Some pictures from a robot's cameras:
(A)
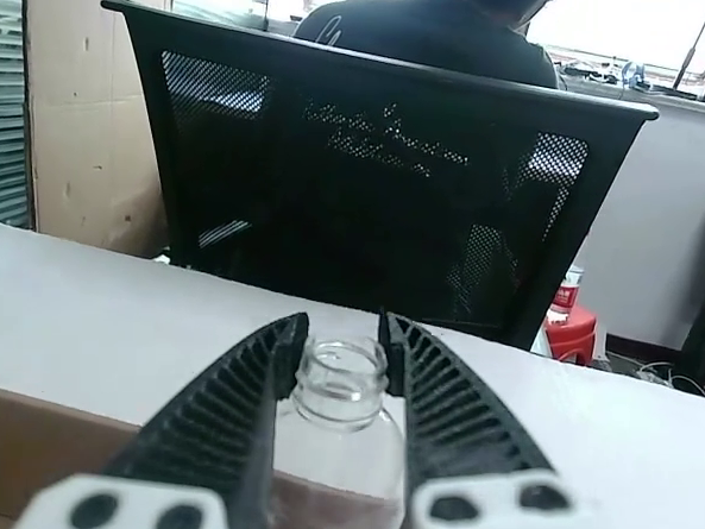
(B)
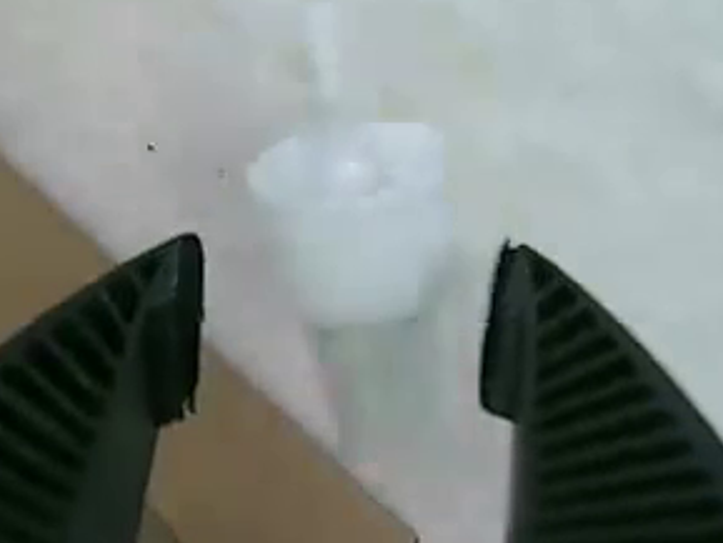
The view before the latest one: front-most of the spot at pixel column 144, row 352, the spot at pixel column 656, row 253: spot at pixel column 144, row 352
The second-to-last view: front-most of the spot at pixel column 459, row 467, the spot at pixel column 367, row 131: spot at pixel column 459, row 467
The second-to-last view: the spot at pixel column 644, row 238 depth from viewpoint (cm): 174.7
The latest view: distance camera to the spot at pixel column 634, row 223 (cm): 19.4
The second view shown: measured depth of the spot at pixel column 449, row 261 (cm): 20.4
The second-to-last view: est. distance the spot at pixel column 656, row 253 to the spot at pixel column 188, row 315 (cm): 174.4
